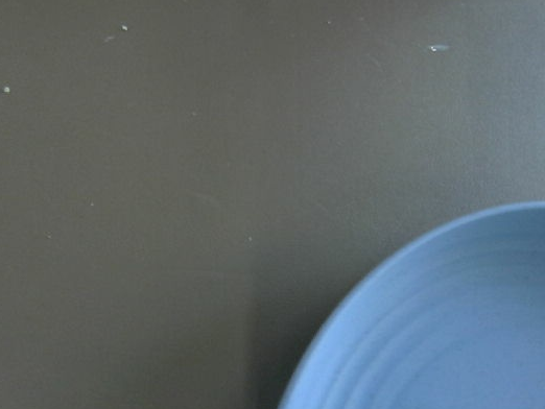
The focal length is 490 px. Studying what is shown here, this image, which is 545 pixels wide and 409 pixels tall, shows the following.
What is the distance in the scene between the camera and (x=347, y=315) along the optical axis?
0.177m

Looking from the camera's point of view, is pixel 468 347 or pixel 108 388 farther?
pixel 468 347

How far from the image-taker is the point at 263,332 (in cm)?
17.8

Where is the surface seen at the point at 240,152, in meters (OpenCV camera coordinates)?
(-0.012, -0.020, 0.186)

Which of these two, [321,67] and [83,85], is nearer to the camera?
[83,85]

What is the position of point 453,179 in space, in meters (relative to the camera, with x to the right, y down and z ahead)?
(0.075, -0.010, 0.203)

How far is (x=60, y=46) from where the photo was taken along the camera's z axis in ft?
0.584

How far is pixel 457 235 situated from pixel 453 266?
12 millimetres

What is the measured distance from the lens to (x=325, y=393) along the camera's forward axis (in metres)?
0.172

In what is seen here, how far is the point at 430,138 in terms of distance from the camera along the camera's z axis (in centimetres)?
20.4

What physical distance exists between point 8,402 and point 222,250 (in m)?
0.086

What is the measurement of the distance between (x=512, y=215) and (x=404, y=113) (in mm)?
59

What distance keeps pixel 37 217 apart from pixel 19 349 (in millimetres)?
44

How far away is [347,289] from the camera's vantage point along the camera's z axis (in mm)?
187

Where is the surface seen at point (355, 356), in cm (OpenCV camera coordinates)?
(3.0, 5.5, 17.8)

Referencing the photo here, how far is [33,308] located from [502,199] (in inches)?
7.34

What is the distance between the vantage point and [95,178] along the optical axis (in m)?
0.173

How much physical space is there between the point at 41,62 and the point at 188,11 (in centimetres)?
5.9

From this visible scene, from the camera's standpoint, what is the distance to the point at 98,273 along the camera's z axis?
169 millimetres

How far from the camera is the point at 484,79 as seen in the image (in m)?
0.213

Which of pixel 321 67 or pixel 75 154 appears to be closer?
pixel 75 154
